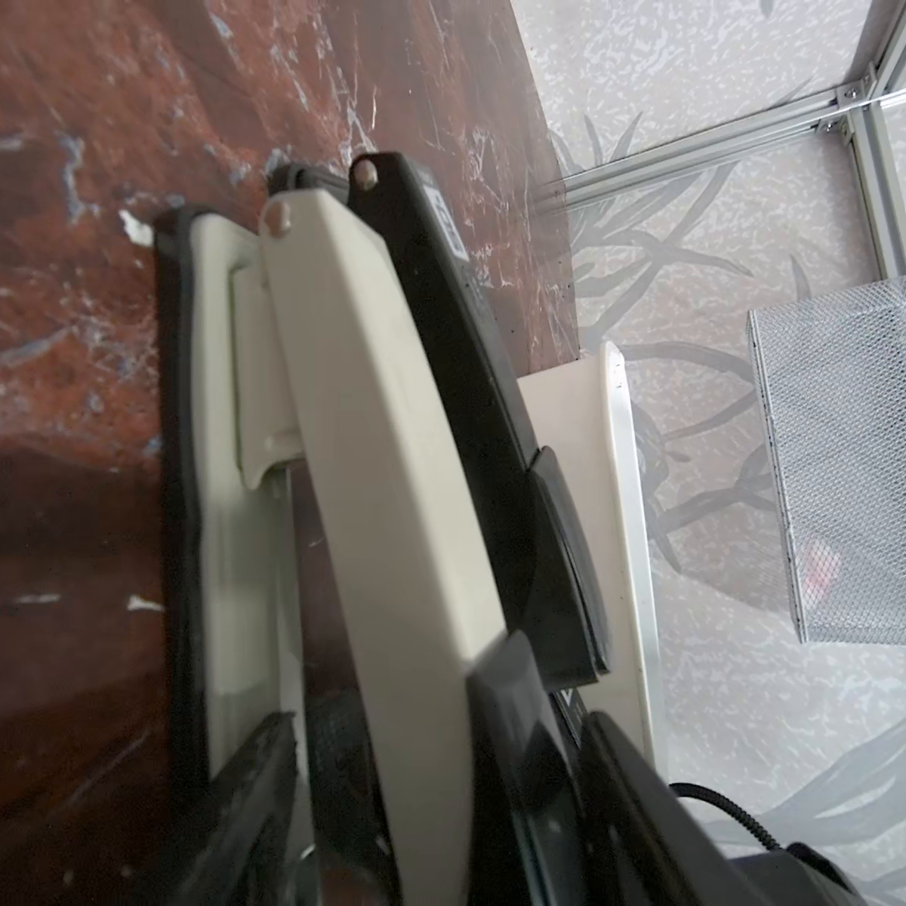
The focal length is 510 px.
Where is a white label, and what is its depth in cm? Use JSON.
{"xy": [433, 193], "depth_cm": 13.2}
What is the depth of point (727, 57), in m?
0.602
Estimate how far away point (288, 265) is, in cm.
9.0
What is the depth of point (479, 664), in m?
0.078
